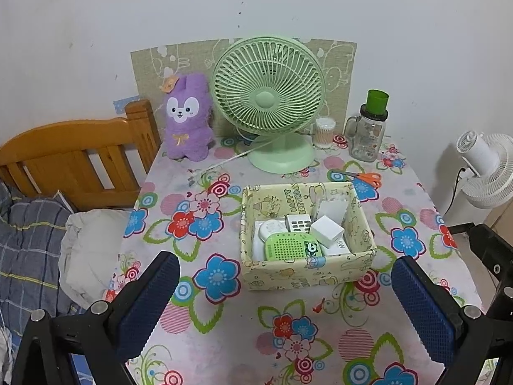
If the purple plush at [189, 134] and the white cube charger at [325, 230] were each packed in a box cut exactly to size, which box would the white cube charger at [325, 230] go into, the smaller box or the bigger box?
the smaller box
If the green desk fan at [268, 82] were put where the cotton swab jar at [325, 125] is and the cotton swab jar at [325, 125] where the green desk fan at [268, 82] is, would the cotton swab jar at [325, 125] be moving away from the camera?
no
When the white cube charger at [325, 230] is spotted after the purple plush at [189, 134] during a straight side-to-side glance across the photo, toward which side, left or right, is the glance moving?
right
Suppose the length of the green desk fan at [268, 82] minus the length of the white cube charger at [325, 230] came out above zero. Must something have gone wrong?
no
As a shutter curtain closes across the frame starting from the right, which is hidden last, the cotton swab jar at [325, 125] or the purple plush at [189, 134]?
the purple plush
